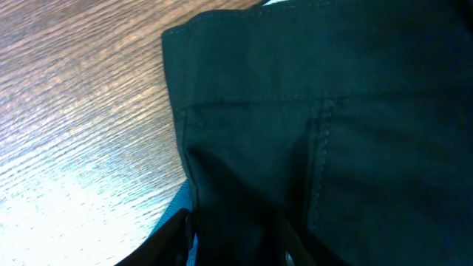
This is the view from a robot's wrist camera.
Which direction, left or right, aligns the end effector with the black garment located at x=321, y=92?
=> Right
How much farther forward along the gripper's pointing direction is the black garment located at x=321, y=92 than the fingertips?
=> 0.020 m
